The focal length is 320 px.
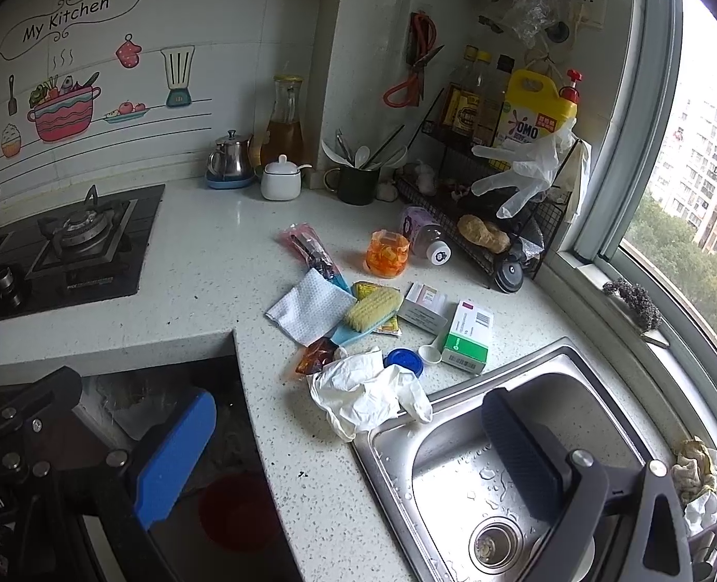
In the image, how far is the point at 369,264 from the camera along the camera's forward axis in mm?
493

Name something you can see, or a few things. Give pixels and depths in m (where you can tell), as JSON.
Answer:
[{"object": "wire rack", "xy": [498, 194]}, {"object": "counter", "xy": [223, 267], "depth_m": 0.454}, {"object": "sink", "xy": [575, 360], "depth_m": 0.422}, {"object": "bottle", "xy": [425, 238], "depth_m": 0.530}]

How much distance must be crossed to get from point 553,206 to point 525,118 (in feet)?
0.564

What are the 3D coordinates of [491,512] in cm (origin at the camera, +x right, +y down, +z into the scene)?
(13.5, 21.9, 23.8)

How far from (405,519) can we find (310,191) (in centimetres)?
68.2

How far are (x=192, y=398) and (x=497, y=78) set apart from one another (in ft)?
2.302

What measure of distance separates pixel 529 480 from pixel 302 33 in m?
0.887

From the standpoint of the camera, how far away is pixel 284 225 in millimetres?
580

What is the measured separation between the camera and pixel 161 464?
6.4cm

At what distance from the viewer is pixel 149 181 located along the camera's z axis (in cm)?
66.4

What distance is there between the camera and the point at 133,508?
46 mm

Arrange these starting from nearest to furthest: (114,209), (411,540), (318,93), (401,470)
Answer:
(411,540), (401,470), (114,209), (318,93)

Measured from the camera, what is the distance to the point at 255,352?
347mm

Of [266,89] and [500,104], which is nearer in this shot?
[500,104]

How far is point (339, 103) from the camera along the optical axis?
624 millimetres

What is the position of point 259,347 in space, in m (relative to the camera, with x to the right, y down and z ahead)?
(-0.115, 0.065, 0.353)

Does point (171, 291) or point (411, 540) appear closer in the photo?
point (411, 540)

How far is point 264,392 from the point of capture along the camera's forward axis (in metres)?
0.309
